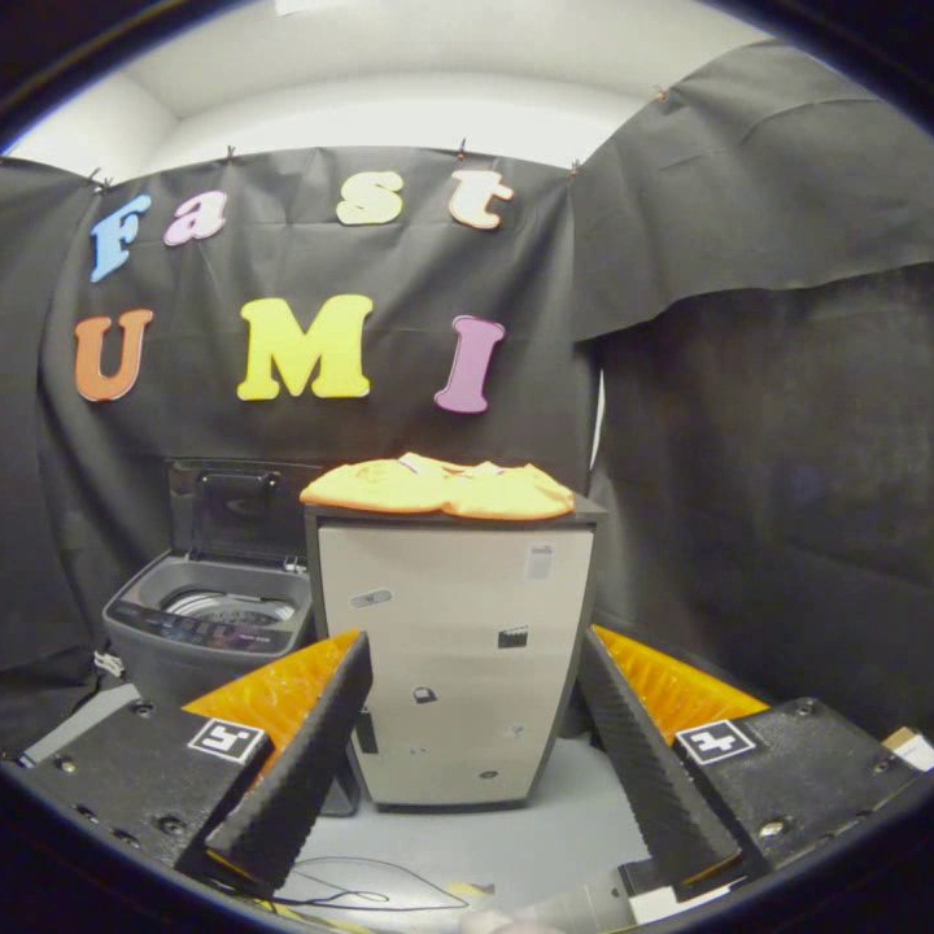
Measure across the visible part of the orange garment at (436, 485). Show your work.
Real size ≈ 34.3 cm
Edge pixels: (318, 478), (571, 493)
Size in the image = √((571 − 318)² + (493 − 478)²) = 253 px
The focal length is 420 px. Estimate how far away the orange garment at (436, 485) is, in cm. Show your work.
Distance = focal length × real size ÷ size in the image = 420 × 34.3 ÷ 253 = 56.9 cm
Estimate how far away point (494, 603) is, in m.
0.506
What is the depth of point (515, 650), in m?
0.525
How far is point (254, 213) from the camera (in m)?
0.826
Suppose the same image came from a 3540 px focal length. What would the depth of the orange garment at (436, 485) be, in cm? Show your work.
Distance = focal length × real size ÷ size in the image = 3540 × 34.3 ÷ 253 = 479.9 cm
